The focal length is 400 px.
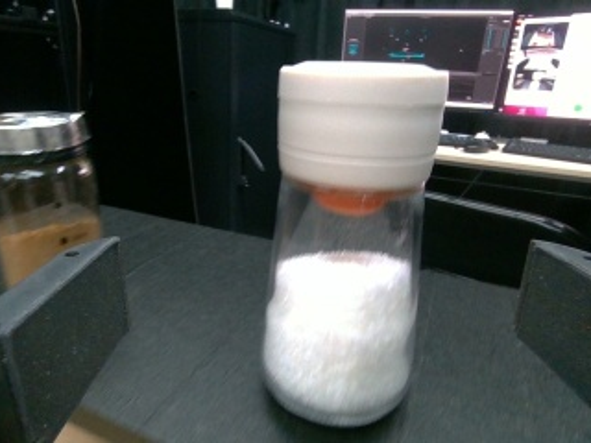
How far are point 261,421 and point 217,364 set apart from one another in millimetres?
43

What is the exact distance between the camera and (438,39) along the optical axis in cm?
168.3

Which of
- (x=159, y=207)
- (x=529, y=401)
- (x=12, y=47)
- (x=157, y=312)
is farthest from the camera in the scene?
(x=159, y=207)

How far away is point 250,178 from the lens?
1810 mm

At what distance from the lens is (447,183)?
178.1 cm

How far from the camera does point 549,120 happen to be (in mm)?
1598

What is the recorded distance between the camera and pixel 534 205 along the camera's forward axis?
1622 mm

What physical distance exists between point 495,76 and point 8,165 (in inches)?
71.84

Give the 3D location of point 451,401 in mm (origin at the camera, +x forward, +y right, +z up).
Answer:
(203, 78, -90)

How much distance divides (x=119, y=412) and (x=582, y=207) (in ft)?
5.885

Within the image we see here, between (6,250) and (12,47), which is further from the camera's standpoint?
(12,47)

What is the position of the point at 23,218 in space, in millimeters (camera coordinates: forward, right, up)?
(220, -153, 2)

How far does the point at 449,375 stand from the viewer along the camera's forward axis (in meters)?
0.219

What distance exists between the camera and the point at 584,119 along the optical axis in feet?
5.019

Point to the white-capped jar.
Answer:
(346,250)

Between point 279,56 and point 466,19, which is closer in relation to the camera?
point 466,19

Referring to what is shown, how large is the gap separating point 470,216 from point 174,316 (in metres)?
0.583

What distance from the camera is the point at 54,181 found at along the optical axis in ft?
0.733
